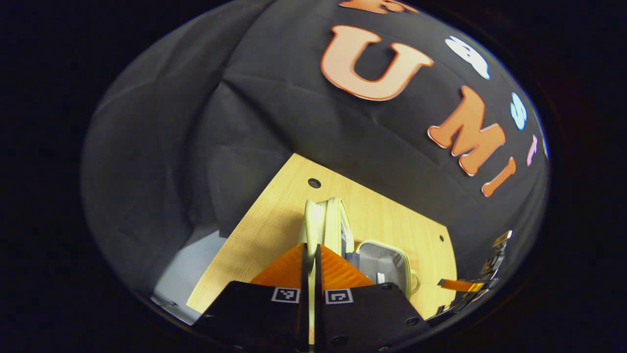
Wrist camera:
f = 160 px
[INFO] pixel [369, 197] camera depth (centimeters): 74
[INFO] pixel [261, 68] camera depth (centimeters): 44
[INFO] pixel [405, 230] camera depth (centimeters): 69
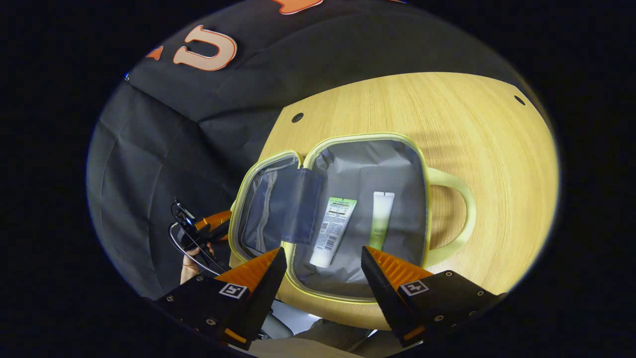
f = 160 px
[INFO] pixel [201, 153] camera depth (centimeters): 65
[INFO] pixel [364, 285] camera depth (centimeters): 21
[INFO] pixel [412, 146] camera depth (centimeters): 20
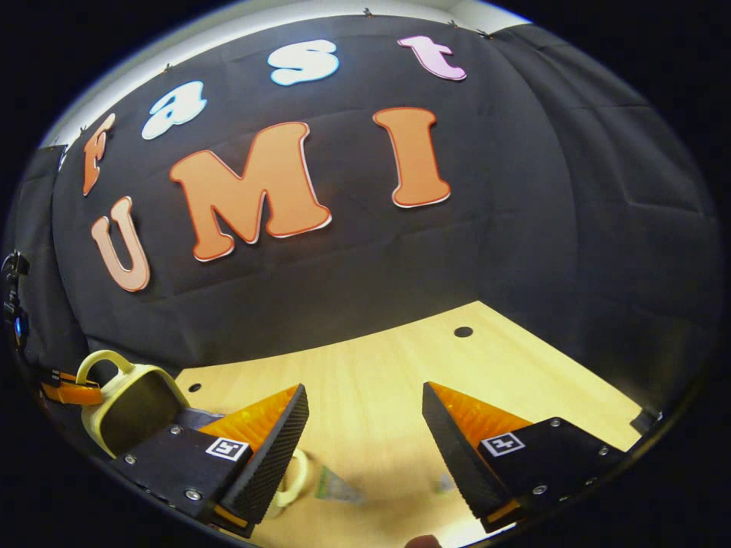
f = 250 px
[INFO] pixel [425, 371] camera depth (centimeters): 50
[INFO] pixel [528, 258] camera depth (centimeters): 67
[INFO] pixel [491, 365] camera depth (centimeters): 45
